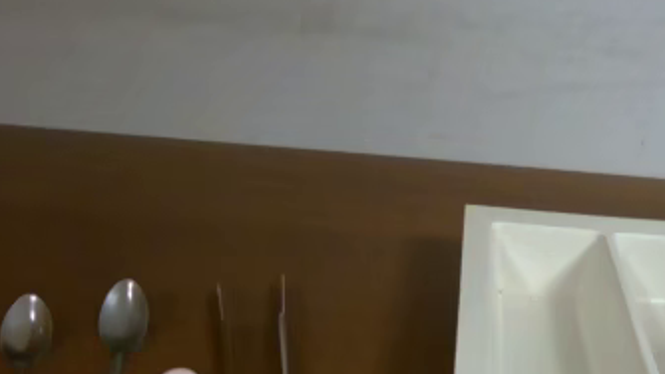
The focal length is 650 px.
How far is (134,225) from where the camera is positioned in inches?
20.26

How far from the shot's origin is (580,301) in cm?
38.9

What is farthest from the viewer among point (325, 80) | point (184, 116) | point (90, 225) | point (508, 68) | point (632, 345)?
point (184, 116)

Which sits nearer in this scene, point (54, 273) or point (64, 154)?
point (54, 273)

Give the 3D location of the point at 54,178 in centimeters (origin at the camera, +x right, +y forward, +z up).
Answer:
(-23.4, 59.6, 0.6)

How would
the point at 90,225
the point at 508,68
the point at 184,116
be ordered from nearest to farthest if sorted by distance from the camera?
the point at 90,225, the point at 508,68, the point at 184,116

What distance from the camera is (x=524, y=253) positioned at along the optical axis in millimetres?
404

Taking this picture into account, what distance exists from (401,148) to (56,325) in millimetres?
338

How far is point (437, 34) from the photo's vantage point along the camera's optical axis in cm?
57.2

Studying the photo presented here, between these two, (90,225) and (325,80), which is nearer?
(90,225)

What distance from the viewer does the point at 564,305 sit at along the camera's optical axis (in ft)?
1.299

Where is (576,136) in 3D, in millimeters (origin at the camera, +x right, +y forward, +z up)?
(226, 578, 48)

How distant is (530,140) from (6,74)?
51.0 centimetres

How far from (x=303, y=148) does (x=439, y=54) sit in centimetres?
16.1

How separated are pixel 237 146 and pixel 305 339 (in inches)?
12.24

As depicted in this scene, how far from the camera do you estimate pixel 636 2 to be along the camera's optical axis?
20.49 inches

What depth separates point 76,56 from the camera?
663 mm

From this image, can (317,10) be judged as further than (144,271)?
Yes

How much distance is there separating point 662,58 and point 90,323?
0.487 metres

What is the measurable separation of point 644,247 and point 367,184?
0.251 m

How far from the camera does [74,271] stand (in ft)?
1.508

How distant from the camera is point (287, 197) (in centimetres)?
55.0

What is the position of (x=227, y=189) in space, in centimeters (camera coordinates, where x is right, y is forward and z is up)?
(-8.6, 56.8, -0.4)
